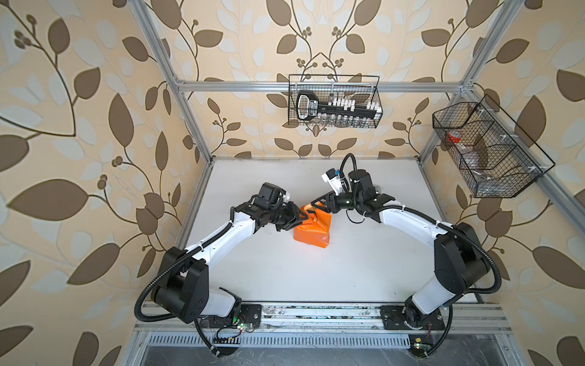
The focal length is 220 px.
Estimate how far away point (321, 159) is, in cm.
123.4
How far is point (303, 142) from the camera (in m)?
1.18
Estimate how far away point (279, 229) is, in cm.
76.7
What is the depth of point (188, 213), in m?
1.07
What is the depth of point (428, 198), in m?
1.07
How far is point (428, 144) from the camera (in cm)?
116.8
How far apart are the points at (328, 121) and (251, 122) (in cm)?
40.1
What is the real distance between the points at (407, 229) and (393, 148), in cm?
75.7
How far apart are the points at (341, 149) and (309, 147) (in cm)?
16.9
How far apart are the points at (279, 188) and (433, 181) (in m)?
0.91
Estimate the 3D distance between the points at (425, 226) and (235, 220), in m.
0.46
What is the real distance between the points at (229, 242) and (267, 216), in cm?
16.7
